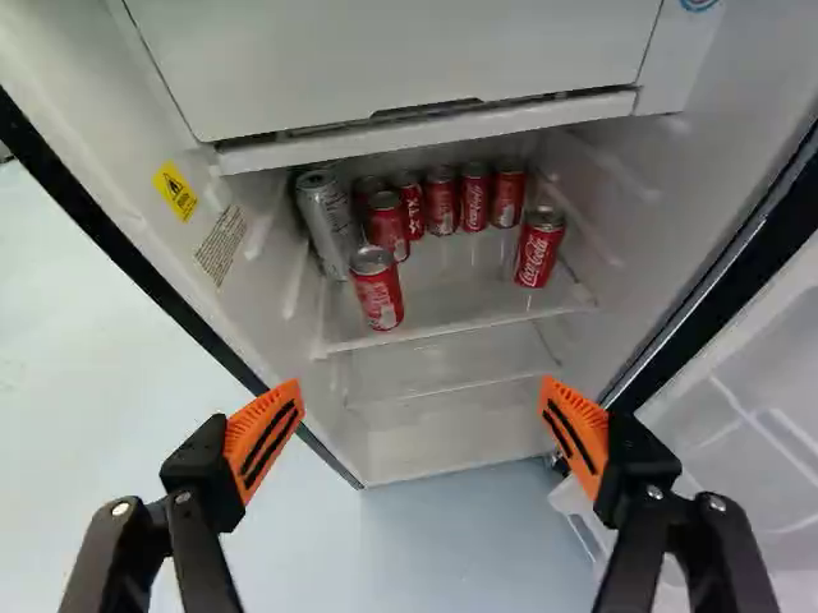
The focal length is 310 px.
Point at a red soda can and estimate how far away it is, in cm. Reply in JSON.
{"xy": [373, 268], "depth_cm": 36.1}
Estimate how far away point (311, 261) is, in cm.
46.7
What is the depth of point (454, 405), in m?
0.709
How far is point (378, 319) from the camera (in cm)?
40.7
